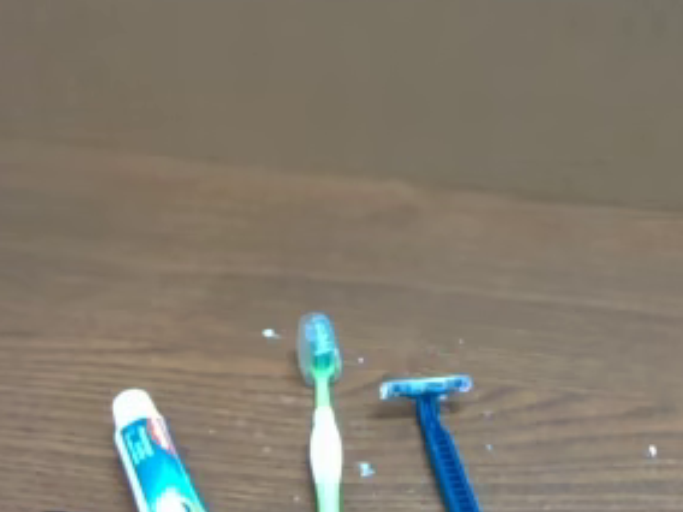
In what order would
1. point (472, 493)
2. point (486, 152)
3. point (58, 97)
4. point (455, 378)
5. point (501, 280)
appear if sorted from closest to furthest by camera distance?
point (472, 493) < point (455, 378) < point (501, 280) < point (486, 152) < point (58, 97)

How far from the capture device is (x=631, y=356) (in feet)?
1.37

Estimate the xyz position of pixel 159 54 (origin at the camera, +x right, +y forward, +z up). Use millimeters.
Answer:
(-132, 617, 151)

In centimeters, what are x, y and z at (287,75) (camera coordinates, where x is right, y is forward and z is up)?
(-3.8, 60.5, 13.5)

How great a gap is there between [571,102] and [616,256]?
12.6 centimetres

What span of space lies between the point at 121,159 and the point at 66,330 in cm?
23.7

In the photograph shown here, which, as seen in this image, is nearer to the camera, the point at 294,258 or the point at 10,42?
the point at 294,258

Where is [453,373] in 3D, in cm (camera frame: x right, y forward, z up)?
(5.9, 40.3, -6.2)

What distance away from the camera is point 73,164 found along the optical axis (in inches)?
24.76

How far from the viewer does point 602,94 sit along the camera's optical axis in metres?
0.56

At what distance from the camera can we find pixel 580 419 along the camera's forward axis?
14.62 inches

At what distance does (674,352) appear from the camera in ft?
1.39

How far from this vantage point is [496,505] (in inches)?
12.68

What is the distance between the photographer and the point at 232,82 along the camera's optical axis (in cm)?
61.6

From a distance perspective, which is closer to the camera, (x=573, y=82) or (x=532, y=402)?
(x=532, y=402)

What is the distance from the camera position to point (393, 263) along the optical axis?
0.51m

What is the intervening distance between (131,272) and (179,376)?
4.34 inches

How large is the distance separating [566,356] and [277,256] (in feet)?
0.64

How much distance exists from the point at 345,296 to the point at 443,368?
8.8cm

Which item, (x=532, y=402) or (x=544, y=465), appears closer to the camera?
(x=544, y=465)

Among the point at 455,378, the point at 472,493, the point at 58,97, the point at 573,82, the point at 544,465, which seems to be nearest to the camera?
the point at 472,493

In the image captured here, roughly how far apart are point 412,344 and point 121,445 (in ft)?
0.53

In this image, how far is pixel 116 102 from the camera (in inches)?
25.32
